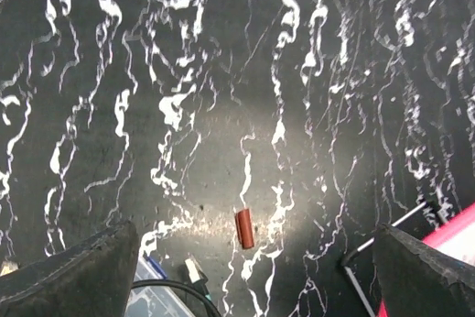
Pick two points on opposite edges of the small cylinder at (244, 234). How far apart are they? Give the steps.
True size ≈ 4.2 cm
Edge pixels: (241, 210), (247, 249)
Apparent size = √((247 − 241)² + (249 − 210)²) = 39 px
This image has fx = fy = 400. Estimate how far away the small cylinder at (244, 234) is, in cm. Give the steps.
Depth = focal length × true size ÷ apparent size = 400 × 4.2 ÷ 39 = 43.1 cm
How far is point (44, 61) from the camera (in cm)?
41.4
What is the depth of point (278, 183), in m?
0.451
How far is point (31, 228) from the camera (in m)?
0.377
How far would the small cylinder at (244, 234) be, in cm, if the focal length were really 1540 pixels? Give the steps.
Depth = focal length × true size ÷ apparent size = 1540 × 4.2 ÷ 39 = 165.8 cm
